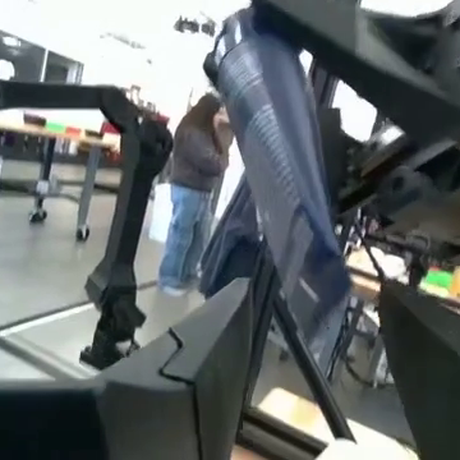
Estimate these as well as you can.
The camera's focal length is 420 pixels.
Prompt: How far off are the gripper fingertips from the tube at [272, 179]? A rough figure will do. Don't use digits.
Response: Four centimetres.

